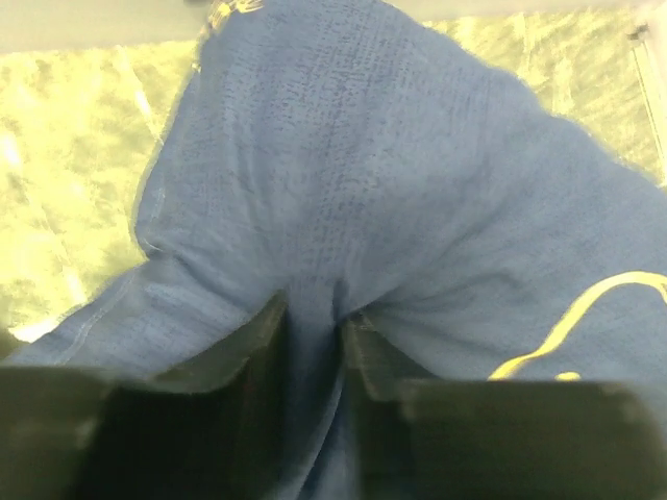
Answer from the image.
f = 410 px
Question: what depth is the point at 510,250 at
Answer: About 15.5 cm from the camera.

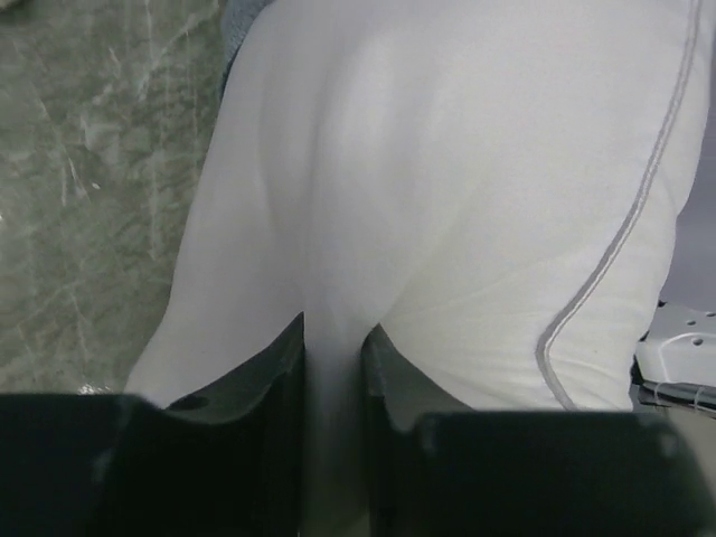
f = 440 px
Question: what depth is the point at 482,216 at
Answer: About 16.6 cm from the camera.

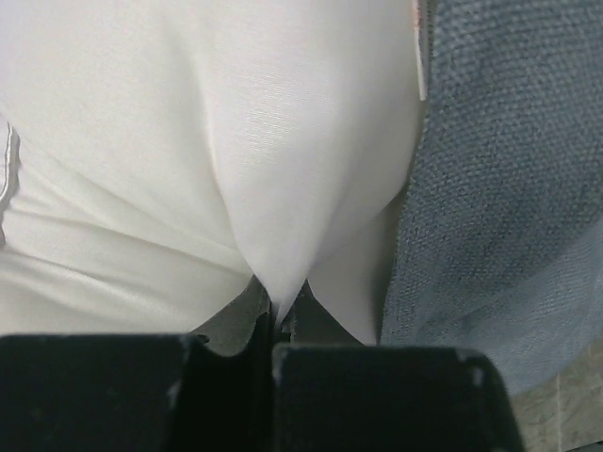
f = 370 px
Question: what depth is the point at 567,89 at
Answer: About 11.3 cm from the camera.

